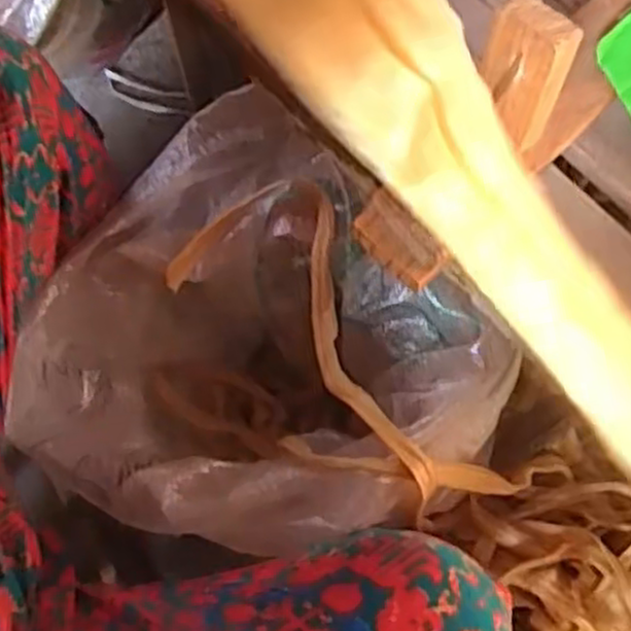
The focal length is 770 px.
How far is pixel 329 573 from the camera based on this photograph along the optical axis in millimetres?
400

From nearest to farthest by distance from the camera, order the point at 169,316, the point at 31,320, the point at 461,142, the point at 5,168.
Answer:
the point at 461,142 < the point at 5,168 < the point at 31,320 < the point at 169,316

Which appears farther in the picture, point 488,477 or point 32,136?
point 488,477

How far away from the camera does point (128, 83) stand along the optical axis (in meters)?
0.925

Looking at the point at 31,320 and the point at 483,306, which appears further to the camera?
the point at 31,320

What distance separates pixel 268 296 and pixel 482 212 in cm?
56.1

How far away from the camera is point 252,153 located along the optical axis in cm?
65.7

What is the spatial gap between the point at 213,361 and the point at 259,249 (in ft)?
0.540

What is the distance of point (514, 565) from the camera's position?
0.575 metres

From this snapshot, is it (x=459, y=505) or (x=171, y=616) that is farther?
(x=459, y=505)

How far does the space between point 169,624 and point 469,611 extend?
0.529ft

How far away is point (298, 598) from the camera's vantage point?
0.395 metres

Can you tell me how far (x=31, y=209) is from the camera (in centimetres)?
50.3

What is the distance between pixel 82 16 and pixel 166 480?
1.650ft

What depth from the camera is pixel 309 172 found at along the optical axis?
0.622 m

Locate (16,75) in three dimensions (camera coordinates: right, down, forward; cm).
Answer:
(-18.2, -14.6, 46.4)

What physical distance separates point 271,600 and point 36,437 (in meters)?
0.269

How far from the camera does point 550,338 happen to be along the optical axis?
0.362 feet

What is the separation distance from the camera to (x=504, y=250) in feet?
0.367

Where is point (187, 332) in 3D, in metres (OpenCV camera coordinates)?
(-0.118, 0.016, 0.706)

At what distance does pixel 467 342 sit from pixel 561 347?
17.71 inches

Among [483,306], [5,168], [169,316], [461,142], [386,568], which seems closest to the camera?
[461,142]

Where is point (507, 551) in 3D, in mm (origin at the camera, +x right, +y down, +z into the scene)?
(146, 180, 587)
